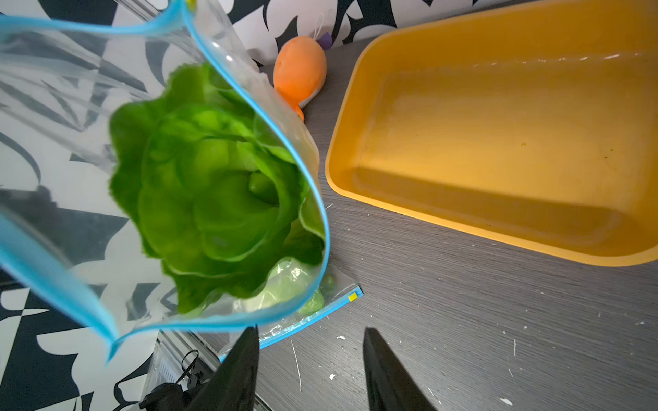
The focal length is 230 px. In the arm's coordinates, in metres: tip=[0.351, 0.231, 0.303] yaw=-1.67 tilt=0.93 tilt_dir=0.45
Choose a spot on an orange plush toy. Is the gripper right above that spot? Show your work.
Orange plush toy: pixel (300, 66)
Spot straight below the gripper: (437, 300)
Gap right in the image ≈ -0.161 m
Gap up in the image ≈ 0.379 m
Image right, in the arm's axes = (cos(yaw), sin(yaw)) = (cos(-1.67), sin(-1.67)) = (-0.099, -0.995)
Image up, in the arm's axes = (-sin(yaw), cos(yaw)) = (0.995, -0.099)
Move = gap right × image right + gap up × image up = -0.161 × (-0.099, -0.995) + 0.379 × (0.995, -0.099) = (0.393, 0.123) m
Target = tip + move = (0.351, 0.231) + (0.393, 0.123) = (0.744, 0.354) m
Length of the move = √(0.393² + 0.123²) = 0.412 m
Lined up (within 0.02 m)? 0.412 ≥ 0.02, so no
